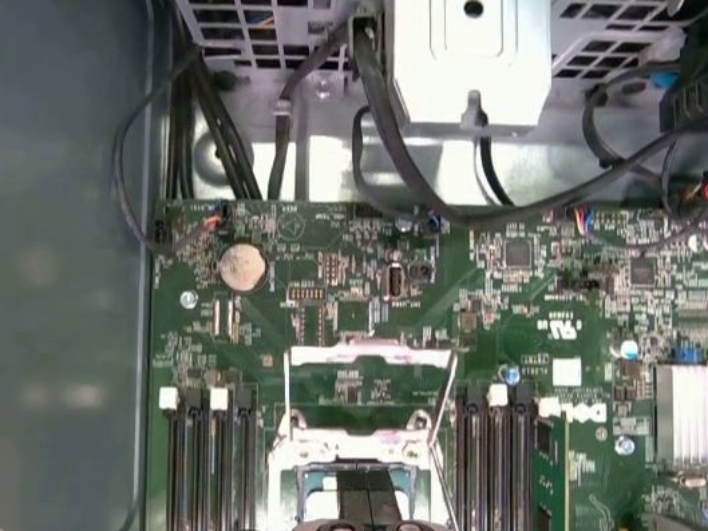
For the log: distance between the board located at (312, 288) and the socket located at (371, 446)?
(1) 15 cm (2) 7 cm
(2) 7 cm
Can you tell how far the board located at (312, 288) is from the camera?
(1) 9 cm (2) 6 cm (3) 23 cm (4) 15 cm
(3) 23 cm
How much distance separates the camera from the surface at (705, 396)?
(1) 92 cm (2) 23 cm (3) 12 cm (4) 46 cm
(2) 23 cm
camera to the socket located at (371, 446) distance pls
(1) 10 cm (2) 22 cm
(2) 22 cm
